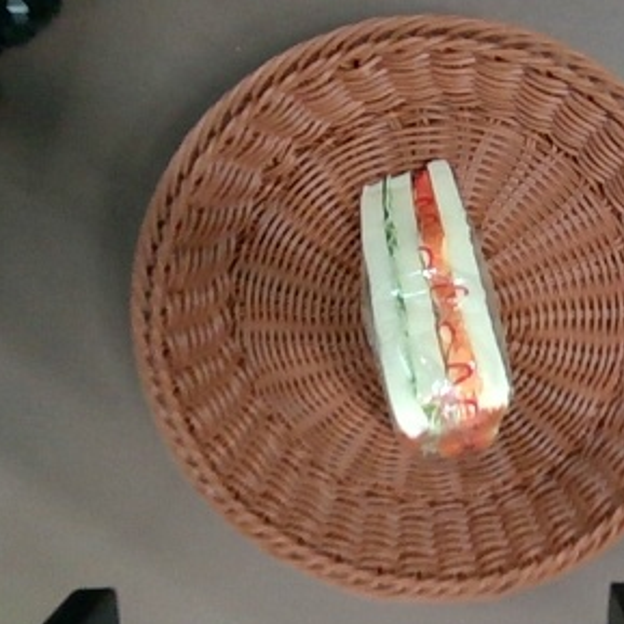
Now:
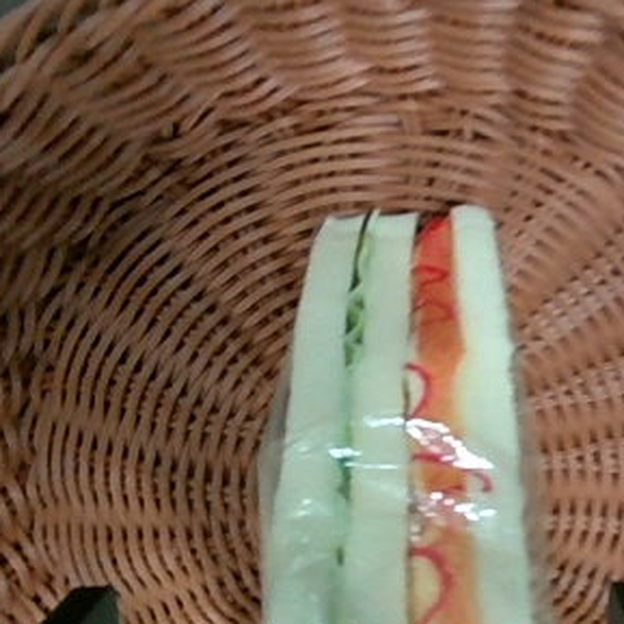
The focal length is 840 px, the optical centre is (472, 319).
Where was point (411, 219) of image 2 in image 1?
[407, 175]
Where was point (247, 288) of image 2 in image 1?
[332, 234]
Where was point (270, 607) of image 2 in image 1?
[383, 361]
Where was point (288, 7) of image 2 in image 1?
[317, 88]
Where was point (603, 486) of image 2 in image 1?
[550, 294]
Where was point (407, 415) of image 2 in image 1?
[423, 269]
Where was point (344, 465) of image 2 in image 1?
[399, 297]
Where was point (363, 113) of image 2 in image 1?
[368, 125]
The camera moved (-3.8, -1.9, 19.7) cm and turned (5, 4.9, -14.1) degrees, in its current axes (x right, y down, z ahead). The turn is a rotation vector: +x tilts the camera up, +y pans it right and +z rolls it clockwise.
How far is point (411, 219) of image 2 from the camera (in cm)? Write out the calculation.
Match in image 1: (407, 175)
Lens distortion: small
With the camera's turn undone = (407, 175) rotated by (-5, -4.9, 14.1) degrees = (364, 228)
Disparity in x = 364 - 411 = -47 px
Pixels from centre = 364 - 472 = -108 px
Depth = (focal length * move right - pixels from centre * move ahead) / disparity = (840 * (-3.8) - (-108) * 19.7) / (-47) = (-3192 - (-2127.6)) / (-47) = -1064.4 / (-47) = 22.6 cm
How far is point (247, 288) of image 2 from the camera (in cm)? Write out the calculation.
Match in image 1: (332, 234)
Lens distortion: small
With the camera's turn undone = (332, 234) rotated by (-5, -4.9, 14.1) degrees = (275, 265)
Disparity in x = 275 - 247 = 28 px
Pixels from centre = 275 - 472 = -197 px
Depth = (focal length * move right - pixels from centre * move ahead) / disparity = (840 * (-3.8) - (-197) * 19.7) / 28 = (-3192 - (-3880.9)) / 28 = 688.9 / 28 = 24.6 cm
